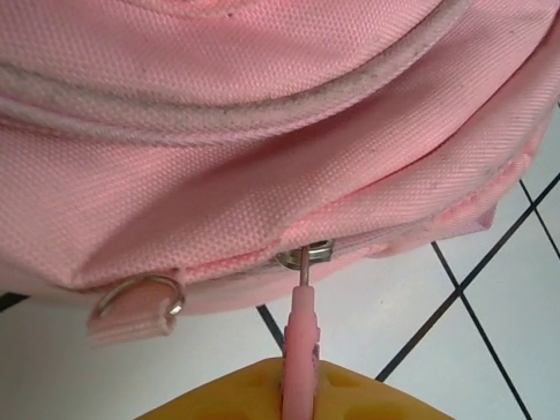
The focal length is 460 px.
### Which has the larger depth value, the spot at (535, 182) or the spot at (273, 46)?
The spot at (535, 182).

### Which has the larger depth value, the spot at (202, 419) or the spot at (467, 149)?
The spot at (467, 149).

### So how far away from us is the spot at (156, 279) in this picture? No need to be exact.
About 8 centimeters.

